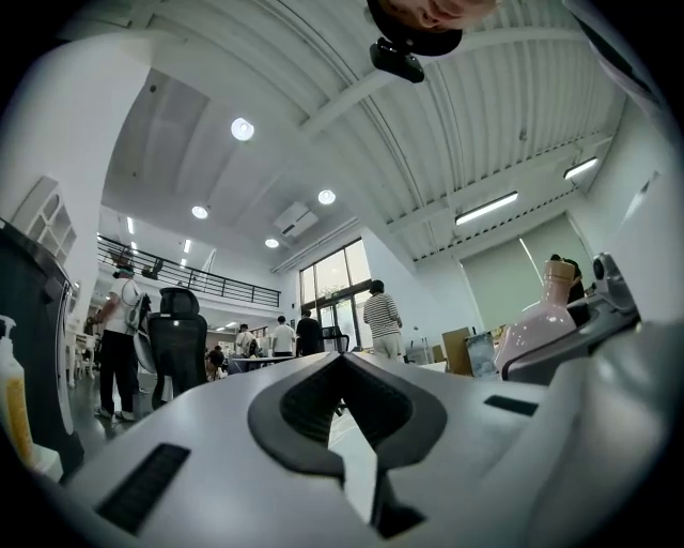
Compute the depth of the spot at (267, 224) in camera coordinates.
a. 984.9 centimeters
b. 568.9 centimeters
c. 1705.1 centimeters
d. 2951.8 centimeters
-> b. 568.9 centimeters
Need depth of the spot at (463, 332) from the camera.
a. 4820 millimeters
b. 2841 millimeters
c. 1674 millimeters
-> b. 2841 millimeters
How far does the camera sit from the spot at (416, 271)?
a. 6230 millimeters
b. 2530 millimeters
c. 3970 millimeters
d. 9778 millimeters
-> c. 3970 millimeters
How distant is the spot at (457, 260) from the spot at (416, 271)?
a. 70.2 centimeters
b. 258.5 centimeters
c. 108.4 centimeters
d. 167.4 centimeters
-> c. 108.4 centimeters
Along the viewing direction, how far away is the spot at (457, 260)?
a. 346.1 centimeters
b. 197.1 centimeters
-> a. 346.1 centimeters
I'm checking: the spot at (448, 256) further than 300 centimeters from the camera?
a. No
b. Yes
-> b. Yes
